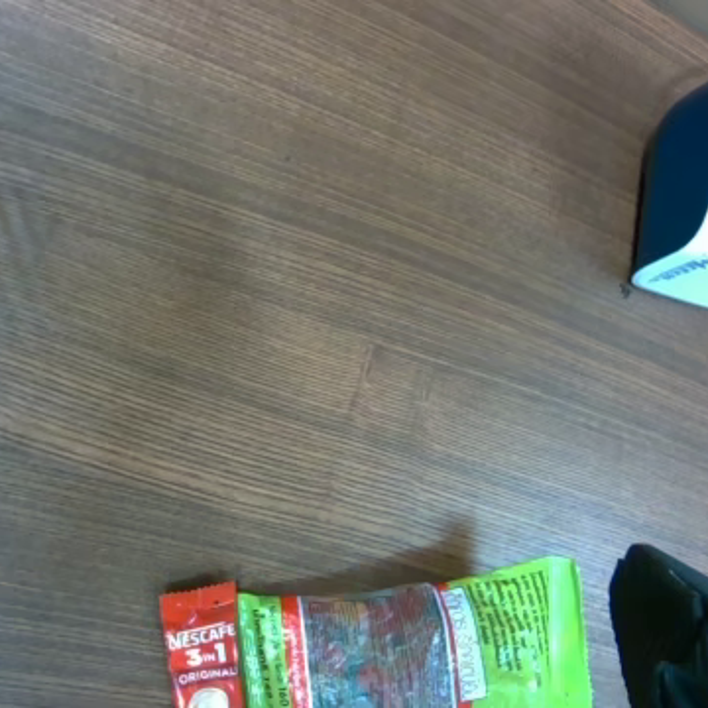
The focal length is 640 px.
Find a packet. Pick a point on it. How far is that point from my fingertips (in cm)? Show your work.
Where the fingertips would meet: at (293, 582), depth ≈ 9.5 cm
Packet: at (469, 642), depth ≈ 28.6 cm
Forward = object depth − fingertip depth = 28.6 − 9.5 = 19.1 cm
Right of the fingertips ≈ 7.7 cm
Down from the fingertips ≈ 9.5 cm
Straight-line distance = √(forward² + right² + down²) = √(19.1² + 7.7² + 9.5²) = 22.7 cm
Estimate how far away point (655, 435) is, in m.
0.381
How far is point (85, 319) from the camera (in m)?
0.290
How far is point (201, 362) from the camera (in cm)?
30.4
